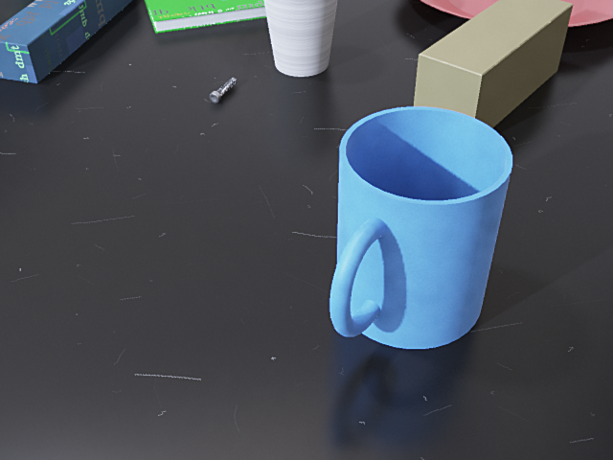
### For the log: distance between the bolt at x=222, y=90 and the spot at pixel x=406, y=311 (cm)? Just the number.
29.8

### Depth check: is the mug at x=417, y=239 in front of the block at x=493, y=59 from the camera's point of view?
Yes

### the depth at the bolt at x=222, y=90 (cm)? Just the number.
59.6

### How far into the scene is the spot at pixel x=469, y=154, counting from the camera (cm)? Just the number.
39.3

